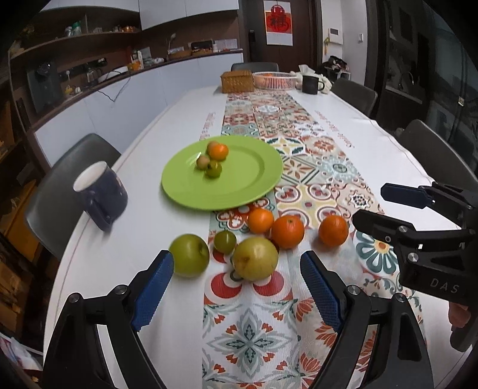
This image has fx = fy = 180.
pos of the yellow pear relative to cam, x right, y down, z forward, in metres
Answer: (0.018, 0.053, 0.169)
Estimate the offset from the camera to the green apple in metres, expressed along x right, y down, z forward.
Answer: (-0.048, 0.053, 0.181)
